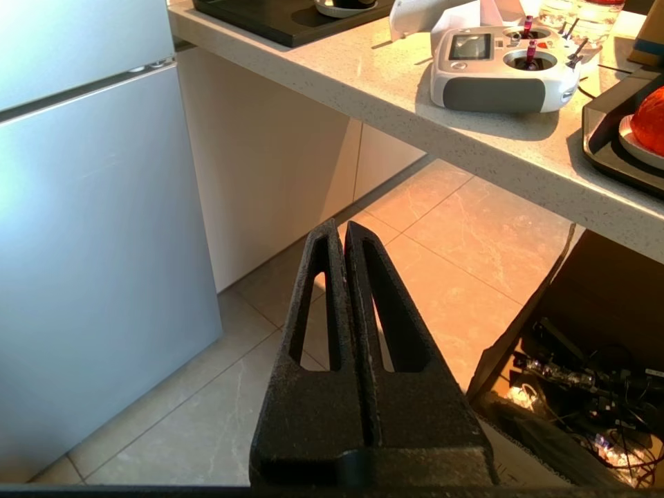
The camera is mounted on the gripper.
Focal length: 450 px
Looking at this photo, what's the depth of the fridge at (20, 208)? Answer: Estimated at 634 millimeters.
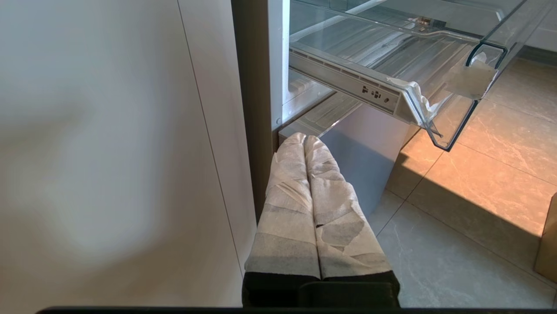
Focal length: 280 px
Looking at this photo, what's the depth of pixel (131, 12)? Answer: Estimated at 234 millimeters.
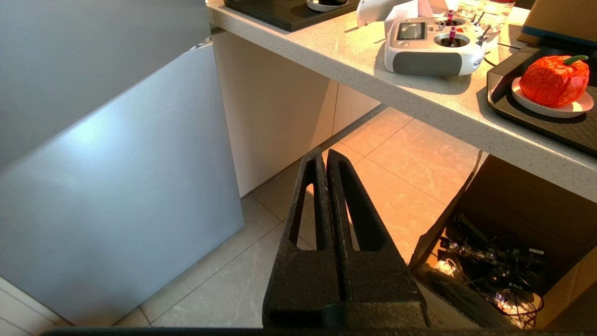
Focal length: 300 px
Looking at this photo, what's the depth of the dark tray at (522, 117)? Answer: Estimated at 414 millimeters.
